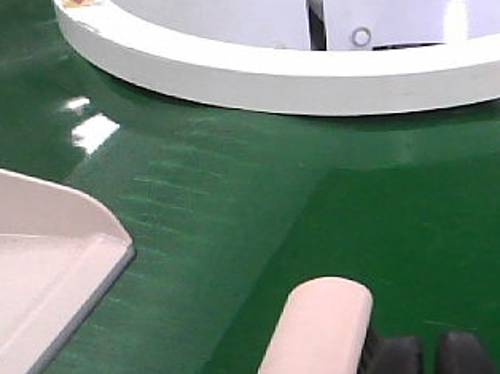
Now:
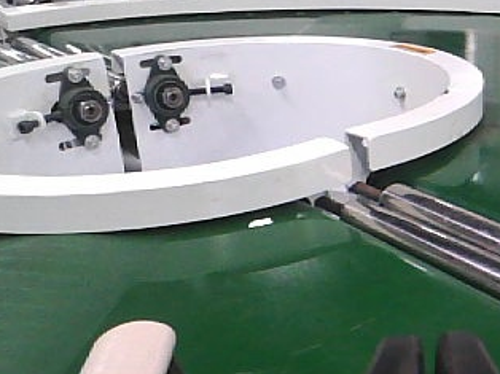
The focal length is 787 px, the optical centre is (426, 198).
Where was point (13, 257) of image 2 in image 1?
[204, 131]
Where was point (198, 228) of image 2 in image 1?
[386, 120]
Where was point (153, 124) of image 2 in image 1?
out of view
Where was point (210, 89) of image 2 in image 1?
out of view
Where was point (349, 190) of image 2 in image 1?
out of view
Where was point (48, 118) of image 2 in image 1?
out of view
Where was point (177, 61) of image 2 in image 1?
out of view
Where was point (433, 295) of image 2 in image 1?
out of view
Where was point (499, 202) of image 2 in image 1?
out of view
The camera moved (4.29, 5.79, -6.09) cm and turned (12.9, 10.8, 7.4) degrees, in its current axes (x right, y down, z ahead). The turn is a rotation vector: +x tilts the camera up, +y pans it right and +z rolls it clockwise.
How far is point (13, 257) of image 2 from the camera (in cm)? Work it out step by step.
Match in image 1: (204, 131)
Lens distortion: small
With the camera's turn undone = (204, 131) rotated by (-12.9, -10.8, -7.4) degrees = (33, 353)
Parallax in y = 353 - 257 = 96 px
Pixels from centre = 353 - 198 = 155 px
Depth = (focal length * move down - pixels from centre * move ahead) / parallax = (787 * 5.79 - 155 * (-6.09)) / 96 = (4556.73 - (-943.95)) / 96 = 5500.68 / 96 = 57.3 cm
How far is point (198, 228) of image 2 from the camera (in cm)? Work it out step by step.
Match in image 1: (386, 120)
Lens distortion: small
With the camera's turn undone = (386, 120) rotated by (-12.9, -10.8, -7.4) degrees = (235, 314)
Parallax in y = 314 - 228 = 86 px
Pixels from centre = 314 - 198 = 116 px
Depth = (focal length * move down - pixels from centre * move ahead) / parallax = (787 * 5.79 - 116 * (-6.09)) / 86 = (4556.73 - (-706.44)) / 86 = 5263.17 / 86 = 61.2 cm
